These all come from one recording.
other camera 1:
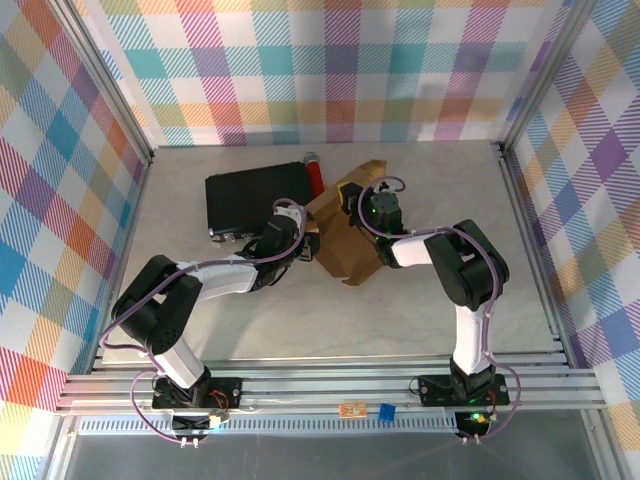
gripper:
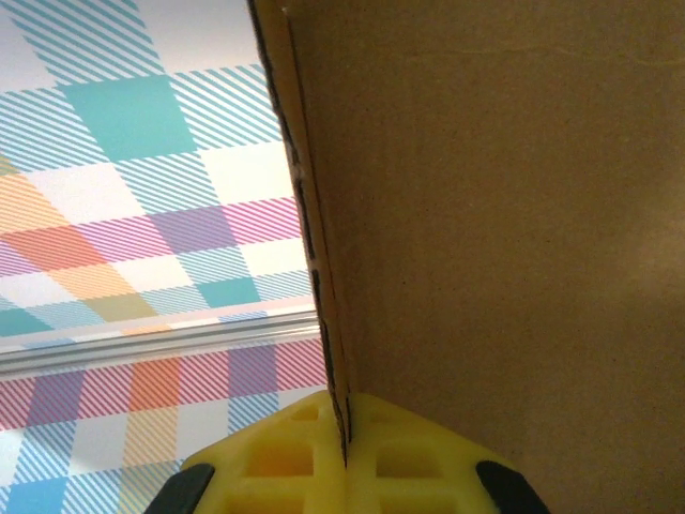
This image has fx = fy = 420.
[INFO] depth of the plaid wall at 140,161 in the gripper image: 0.422 meters
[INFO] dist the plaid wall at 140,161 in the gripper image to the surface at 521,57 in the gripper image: 0.394 meters
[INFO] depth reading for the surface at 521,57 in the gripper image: 0.122 meters
